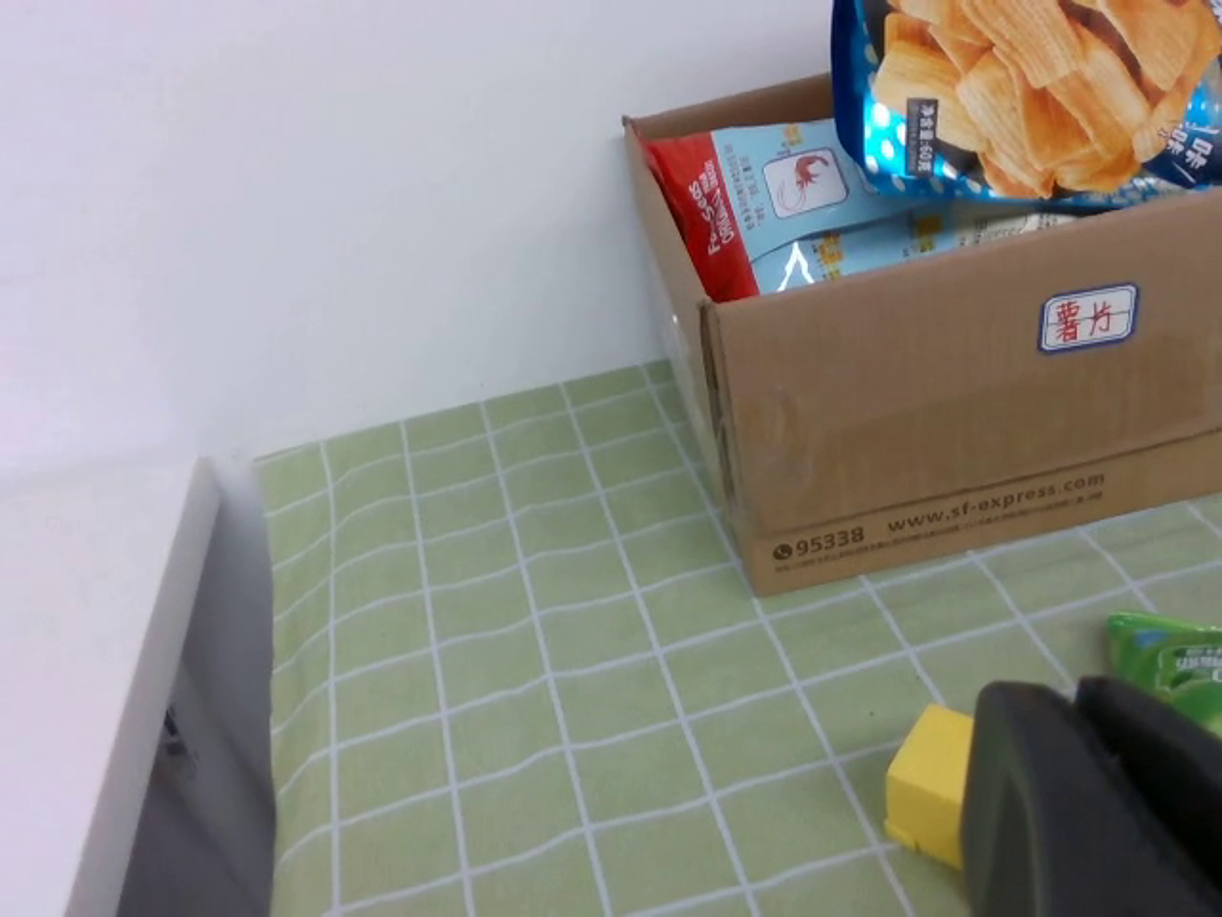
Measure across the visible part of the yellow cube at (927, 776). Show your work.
Physical size ≈ 5.1 cm
Edges: (921, 852), (933, 705)
Size in the image = sqrt((933 - 921)^2 + (852 - 705)^2) = 147 px
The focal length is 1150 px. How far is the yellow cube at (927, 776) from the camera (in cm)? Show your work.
Distance = focal length * physical size / size in the image = 1150 * 5.1 / 147 = 39.9 cm
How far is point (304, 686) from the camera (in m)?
0.555
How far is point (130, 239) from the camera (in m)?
0.617
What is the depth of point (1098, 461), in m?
0.507
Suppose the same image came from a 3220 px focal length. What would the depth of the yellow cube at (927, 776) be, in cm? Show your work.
Distance = focal length * physical size / size in the image = 3220 * 5.1 / 147 = 111.7 cm
